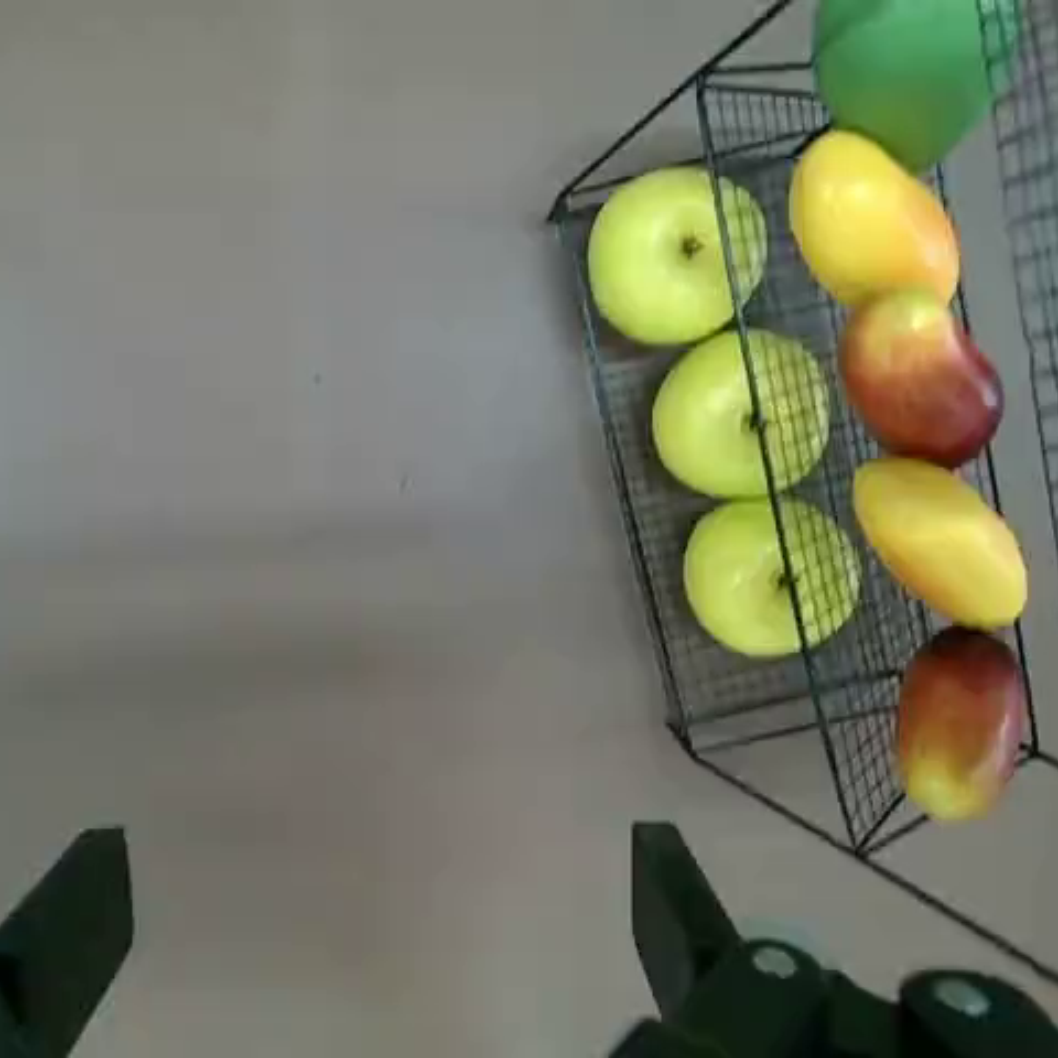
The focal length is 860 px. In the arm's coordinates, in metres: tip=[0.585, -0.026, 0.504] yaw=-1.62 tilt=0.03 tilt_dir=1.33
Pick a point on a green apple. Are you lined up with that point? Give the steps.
Green apple: pixel (708, 430)
Spot straight below the gripper: (447, 534)
Error right in the image: about 0.167 m
Error up in the image: about 0.074 m
Image right, in the arm's axes = (cos(yaw), sin(yaw)) = (cos(-1.62), sin(-1.62)) = (-0.049, -0.999)
Image up, in the arm's axes = (-sin(yaw), cos(yaw)) = (0.999, -0.049)
Move = error right * image right + error up * image up = 0.167 * (-0.049, -0.999) + 0.074 * (0.999, -0.049) = (0.066, -0.170) m
Goal = tip + move = (0.585, -0.026) + (0.066, -0.170) = (0.651, -0.196) m
Length of the move = sqrt(0.066^2 + (-0.170)^2) = 0.182 m
Lined up (within 0.02 m)? 0.182 >= 0.02, so no
